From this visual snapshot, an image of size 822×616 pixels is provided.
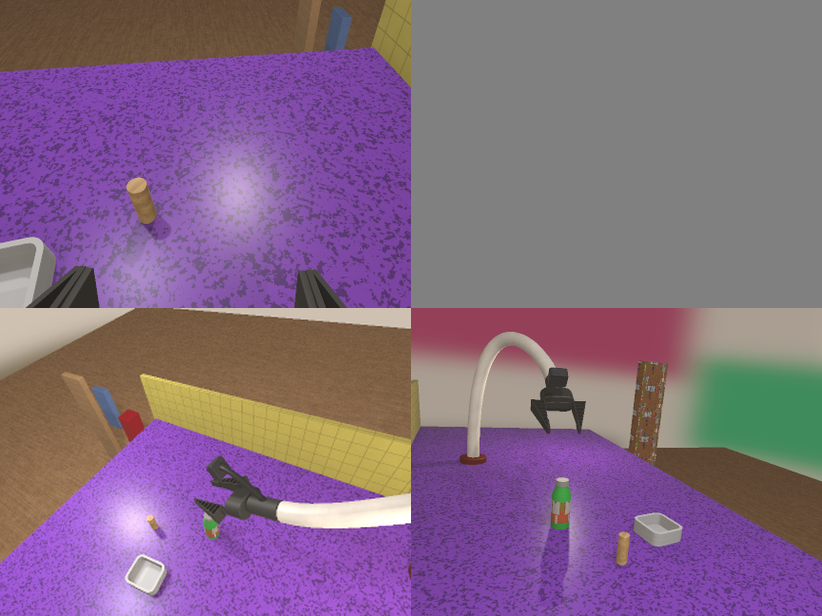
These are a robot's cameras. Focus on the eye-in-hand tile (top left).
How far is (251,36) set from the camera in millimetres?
2745

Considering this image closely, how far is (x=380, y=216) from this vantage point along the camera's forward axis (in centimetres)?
36.5

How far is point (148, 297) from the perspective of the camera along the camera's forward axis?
329 millimetres

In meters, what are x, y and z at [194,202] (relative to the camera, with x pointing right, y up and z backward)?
(-0.012, -0.062, -0.404)

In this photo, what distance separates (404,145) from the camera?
0.441m

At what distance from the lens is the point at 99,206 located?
1.355ft

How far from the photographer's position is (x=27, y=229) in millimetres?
399

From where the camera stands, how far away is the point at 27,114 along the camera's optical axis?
562 millimetres

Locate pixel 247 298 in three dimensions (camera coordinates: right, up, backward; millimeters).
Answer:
(44, -146, -317)

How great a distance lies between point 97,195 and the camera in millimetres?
427

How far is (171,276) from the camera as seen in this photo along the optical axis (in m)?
0.341
